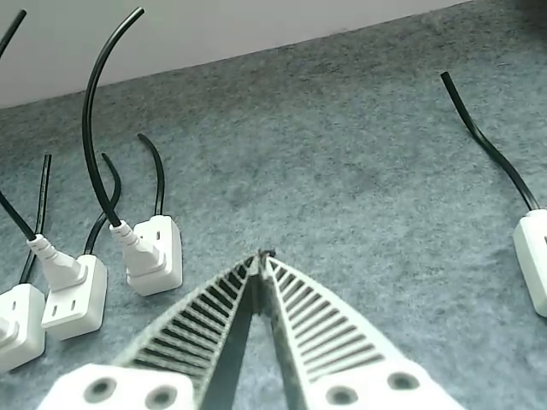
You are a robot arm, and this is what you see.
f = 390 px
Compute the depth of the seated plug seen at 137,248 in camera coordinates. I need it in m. 0.222 metres.
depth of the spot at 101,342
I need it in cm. 23.5 centimetres.
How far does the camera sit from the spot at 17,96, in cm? 46.6 centimetres.
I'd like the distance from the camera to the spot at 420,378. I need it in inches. 2.9 inches.
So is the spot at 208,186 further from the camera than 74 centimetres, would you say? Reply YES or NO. NO.
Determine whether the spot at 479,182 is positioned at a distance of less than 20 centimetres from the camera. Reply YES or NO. NO.
